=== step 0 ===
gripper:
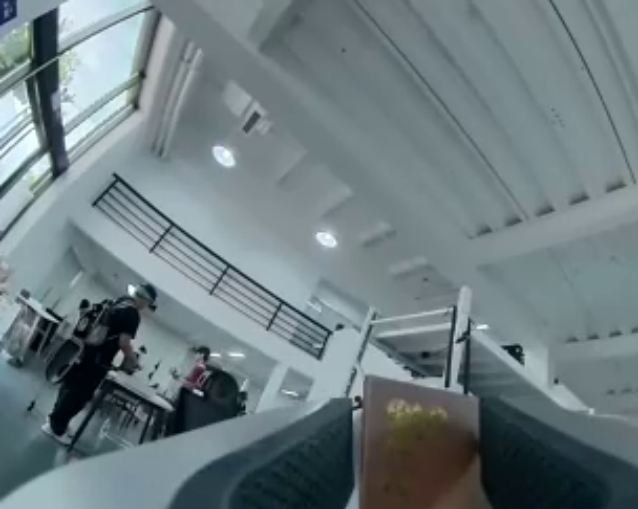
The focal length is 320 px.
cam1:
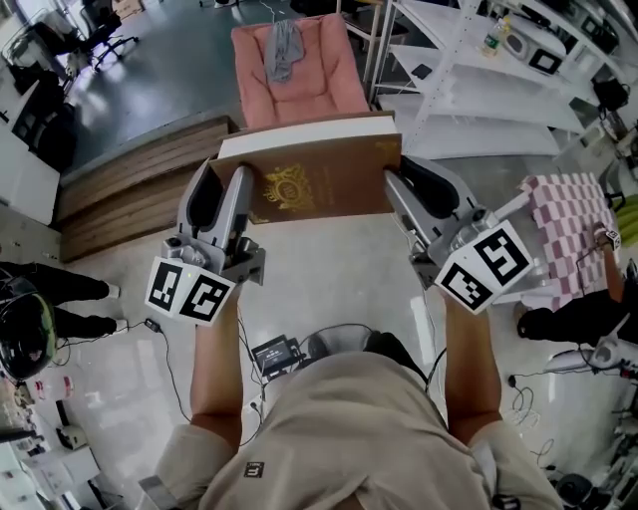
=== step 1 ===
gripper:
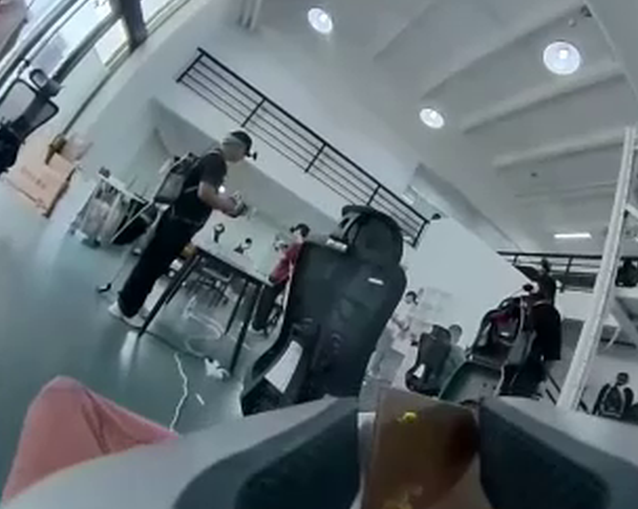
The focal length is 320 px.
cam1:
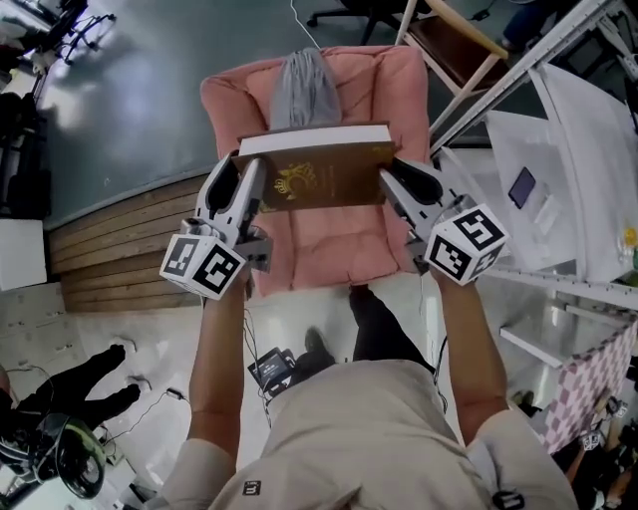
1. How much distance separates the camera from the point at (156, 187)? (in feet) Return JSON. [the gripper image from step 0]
{"estimate_ft": 23.3}
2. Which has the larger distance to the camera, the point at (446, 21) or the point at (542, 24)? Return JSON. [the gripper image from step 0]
{"estimate": "point at (446, 21)"}
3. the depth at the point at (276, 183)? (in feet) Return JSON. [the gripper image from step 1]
{"estimate_ft": 20.9}
